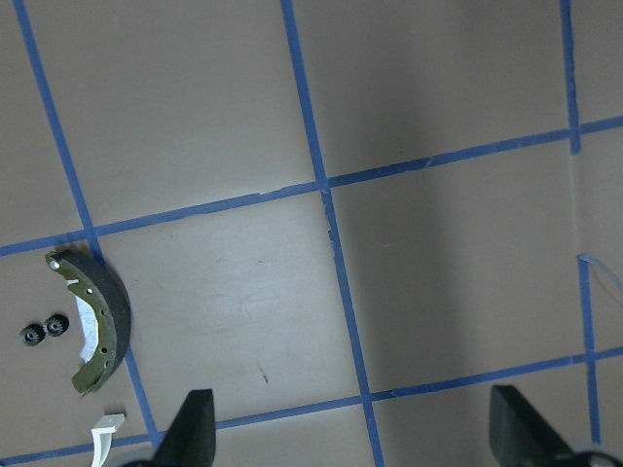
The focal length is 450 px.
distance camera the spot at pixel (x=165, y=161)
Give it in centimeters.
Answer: Roughly 44.1 cm from the viewpoint.
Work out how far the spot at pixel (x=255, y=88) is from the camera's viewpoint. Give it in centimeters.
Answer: Depth: 42.4 cm.
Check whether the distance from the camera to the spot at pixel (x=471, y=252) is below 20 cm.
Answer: nope
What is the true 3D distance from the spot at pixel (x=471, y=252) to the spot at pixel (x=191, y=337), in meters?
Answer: About 0.305 m.
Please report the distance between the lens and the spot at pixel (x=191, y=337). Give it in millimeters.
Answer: About 481 mm from the camera.
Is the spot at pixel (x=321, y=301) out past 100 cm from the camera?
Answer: nope
